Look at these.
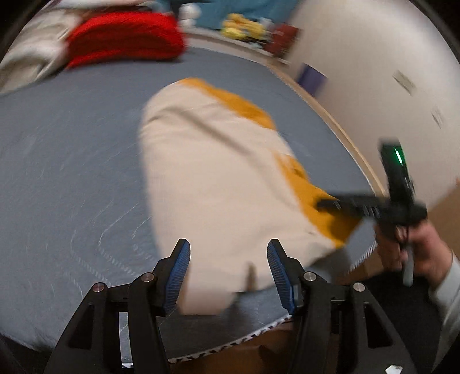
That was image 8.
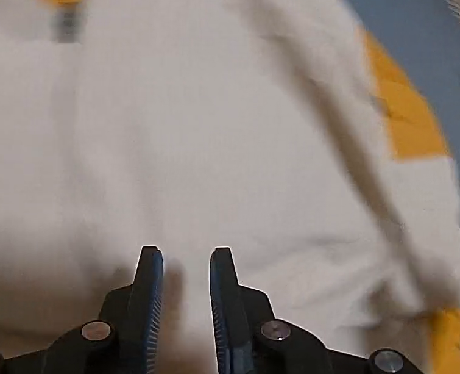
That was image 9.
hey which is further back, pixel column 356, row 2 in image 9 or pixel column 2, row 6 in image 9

Pixel column 356, row 2 in image 9

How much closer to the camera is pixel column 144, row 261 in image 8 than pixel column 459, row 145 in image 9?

34.4cm

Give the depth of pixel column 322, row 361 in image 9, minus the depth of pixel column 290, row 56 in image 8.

-107.7cm

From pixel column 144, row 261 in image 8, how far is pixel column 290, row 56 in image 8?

About 175.8cm

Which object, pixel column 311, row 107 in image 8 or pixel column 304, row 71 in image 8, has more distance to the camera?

Pixel column 304, row 71 in image 8

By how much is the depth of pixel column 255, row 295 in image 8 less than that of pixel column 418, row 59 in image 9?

33.1cm

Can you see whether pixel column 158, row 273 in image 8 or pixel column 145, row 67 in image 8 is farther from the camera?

Pixel column 145, row 67 in image 8

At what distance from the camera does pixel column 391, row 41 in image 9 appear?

About 51.8cm

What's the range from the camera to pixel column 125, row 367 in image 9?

About 7.3cm

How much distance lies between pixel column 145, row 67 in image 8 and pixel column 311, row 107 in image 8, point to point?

About 96.4cm

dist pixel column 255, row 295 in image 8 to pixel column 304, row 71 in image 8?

About 157.4cm

